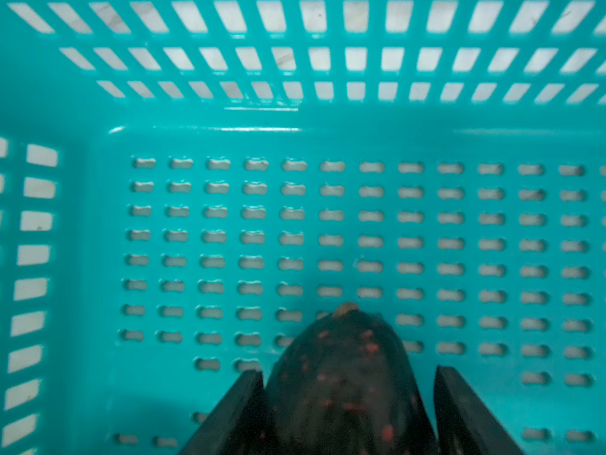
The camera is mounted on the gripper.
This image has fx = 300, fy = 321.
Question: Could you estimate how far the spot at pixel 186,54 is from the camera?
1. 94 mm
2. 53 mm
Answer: 1

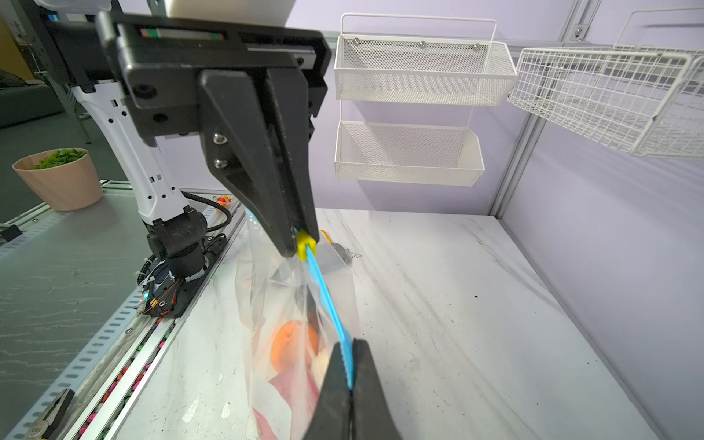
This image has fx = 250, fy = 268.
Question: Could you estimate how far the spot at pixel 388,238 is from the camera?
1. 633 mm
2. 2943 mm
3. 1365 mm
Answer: 1

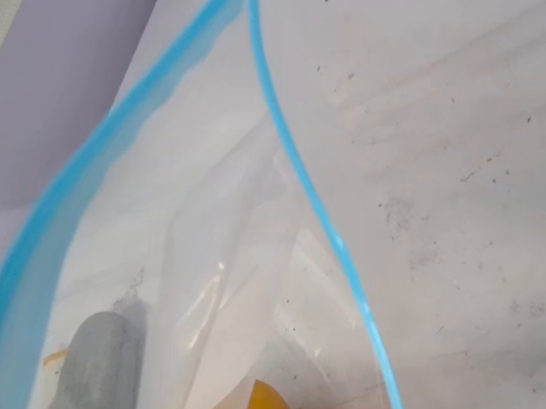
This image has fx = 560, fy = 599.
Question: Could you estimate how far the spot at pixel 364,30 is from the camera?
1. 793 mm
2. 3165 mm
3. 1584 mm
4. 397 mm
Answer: 4

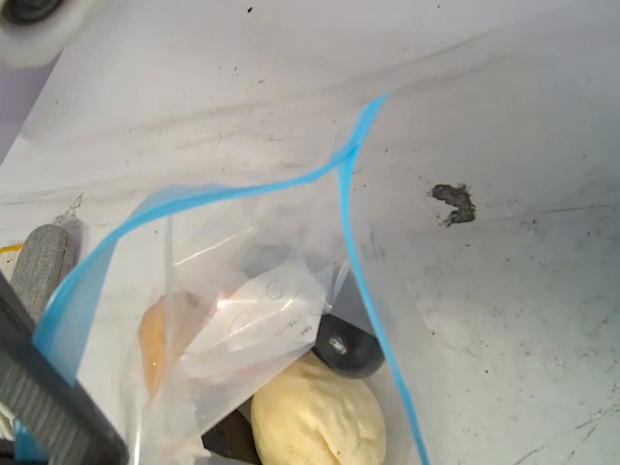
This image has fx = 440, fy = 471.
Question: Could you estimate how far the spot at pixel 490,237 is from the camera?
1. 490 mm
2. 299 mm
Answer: 2

